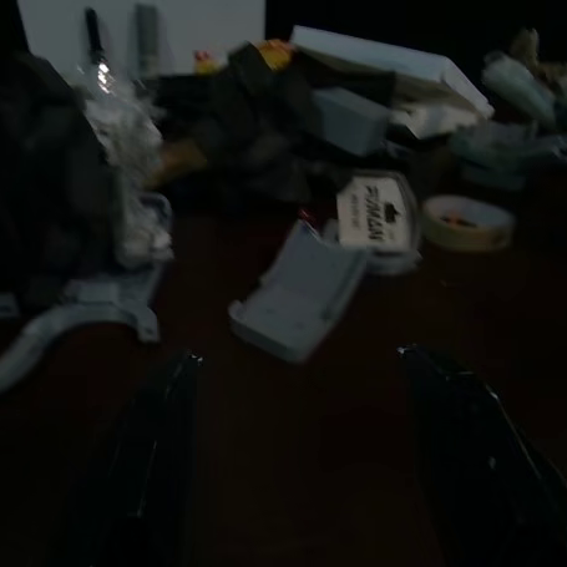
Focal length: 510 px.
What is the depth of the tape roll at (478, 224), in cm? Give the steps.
Actual size ≈ 5.9 cm
Opposite edges: (423, 220), (513, 228)
Apparent size = √((513 - 423)² + (228 - 220)²) = 90 px
Distance from the camera = focal length × actual size / apparent size = 510 × 5.9 / 90 = 33.4 cm
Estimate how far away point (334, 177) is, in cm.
38.3
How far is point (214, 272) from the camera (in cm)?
31.5
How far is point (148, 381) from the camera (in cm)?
9.2
